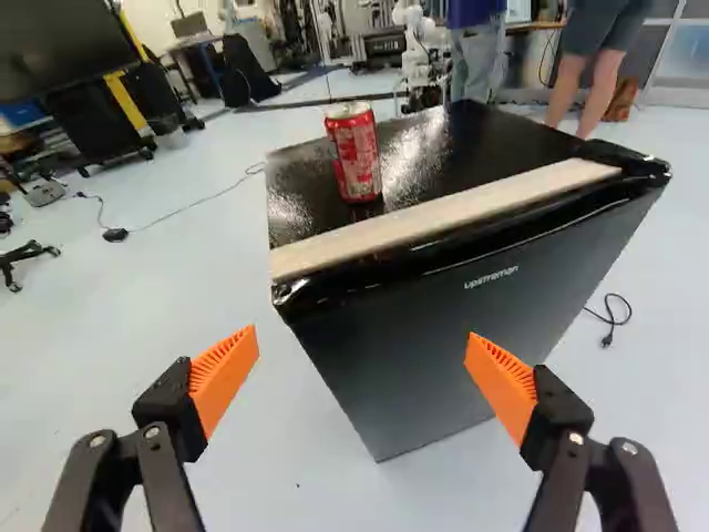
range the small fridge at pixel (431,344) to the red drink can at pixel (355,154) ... 27cm
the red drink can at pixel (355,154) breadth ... 5cm
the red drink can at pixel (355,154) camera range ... 31cm
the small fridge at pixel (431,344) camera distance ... 38cm
